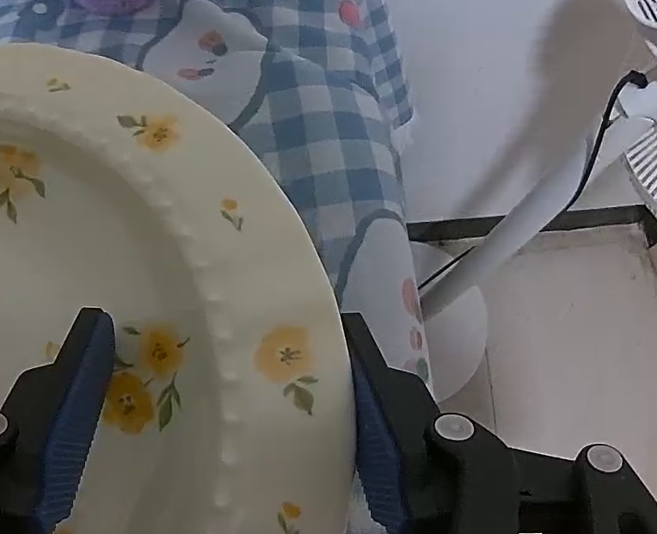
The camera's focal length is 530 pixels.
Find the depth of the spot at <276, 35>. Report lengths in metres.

0.255 metres

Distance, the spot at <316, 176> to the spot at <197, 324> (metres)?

0.132 metres

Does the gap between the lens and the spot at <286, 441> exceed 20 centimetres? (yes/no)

no

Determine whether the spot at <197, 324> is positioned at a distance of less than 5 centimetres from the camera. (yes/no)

no

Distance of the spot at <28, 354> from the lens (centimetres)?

11.7 centimetres

